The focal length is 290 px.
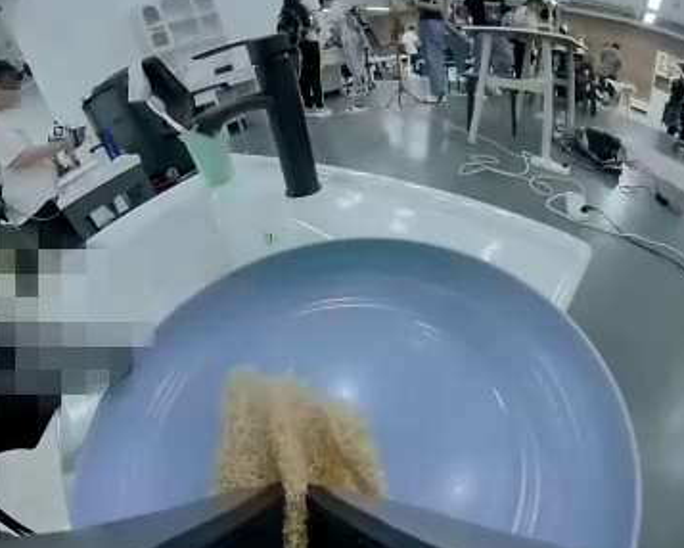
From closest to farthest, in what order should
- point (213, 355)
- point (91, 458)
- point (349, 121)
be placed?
point (91, 458) < point (213, 355) < point (349, 121)

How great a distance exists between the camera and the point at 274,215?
341 mm

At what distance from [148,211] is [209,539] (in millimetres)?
541

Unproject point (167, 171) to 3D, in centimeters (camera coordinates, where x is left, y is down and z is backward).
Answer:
(139.5, -91.7, -217.3)

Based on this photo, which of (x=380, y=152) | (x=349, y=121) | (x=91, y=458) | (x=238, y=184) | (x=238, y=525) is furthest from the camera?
(x=349, y=121)

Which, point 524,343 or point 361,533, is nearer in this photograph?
point 361,533

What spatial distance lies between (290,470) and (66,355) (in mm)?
121

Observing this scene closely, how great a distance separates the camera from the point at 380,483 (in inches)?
3.89

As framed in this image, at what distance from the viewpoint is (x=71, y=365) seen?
10.0cm

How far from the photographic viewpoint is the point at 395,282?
0.176 meters

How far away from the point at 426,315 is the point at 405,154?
196.5 centimetres

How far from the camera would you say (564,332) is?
0.391ft

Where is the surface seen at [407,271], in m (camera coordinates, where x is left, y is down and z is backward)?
(-0.039, -0.002, -0.176)

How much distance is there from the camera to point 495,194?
1350 millimetres

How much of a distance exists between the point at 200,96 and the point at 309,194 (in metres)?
2.073

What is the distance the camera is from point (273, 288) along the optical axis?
18.3 centimetres

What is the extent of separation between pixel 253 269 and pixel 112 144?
5.197 ft

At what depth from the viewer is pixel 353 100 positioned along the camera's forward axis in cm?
364.7

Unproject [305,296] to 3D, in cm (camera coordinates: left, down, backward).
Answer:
(2.3, 1.4, -18.4)

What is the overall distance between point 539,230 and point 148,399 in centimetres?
31.0

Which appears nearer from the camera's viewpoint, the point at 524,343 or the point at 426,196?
the point at 524,343

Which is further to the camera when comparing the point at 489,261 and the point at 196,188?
the point at 196,188

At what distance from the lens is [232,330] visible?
0.553ft
